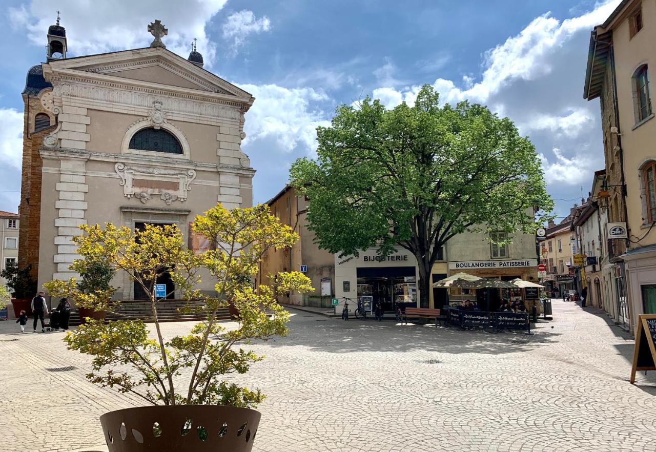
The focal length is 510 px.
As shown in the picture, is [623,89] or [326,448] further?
[623,89]

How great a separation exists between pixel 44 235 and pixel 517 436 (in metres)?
24.8

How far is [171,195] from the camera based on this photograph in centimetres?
2759

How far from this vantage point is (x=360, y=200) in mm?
22656

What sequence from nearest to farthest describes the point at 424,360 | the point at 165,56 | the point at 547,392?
the point at 547,392 < the point at 424,360 < the point at 165,56

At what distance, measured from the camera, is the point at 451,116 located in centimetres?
2286

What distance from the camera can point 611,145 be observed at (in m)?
20.4

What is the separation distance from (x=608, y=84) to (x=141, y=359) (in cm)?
2100

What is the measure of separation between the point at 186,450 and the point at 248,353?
129 cm

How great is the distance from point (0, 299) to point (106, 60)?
18103 mm

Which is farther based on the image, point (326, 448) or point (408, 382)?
point (408, 382)

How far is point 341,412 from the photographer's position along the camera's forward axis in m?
7.52

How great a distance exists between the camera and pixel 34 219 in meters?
28.9

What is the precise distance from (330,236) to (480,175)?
6.79 m

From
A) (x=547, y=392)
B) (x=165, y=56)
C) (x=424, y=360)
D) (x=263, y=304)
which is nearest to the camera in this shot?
(x=263, y=304)

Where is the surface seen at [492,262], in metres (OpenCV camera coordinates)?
(9.53, 2.09, 29.36)

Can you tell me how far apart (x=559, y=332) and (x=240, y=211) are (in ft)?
60.0

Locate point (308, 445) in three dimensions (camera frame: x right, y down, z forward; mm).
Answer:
(-236, 2629, 6078)

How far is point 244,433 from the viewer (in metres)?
4.38

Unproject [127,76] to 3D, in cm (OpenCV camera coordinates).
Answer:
(-1091, -812, 2759)

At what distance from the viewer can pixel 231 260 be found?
5.43 metres

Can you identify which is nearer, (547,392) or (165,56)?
(547,392)

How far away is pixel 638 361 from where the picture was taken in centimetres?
970
